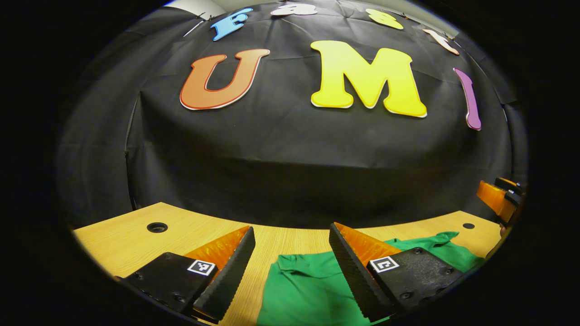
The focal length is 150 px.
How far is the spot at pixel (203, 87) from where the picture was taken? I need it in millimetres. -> 371 millimetres, roughly.
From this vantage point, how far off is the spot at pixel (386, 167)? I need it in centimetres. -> About 33.6 centimetres.
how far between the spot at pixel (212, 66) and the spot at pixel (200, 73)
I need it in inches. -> Around 2.0 inches.
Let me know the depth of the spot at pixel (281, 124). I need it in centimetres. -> Around 35.6 centimetres.
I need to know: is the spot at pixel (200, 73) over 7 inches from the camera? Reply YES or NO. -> YES.
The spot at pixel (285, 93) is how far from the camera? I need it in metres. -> The depth is 0.357 metres.
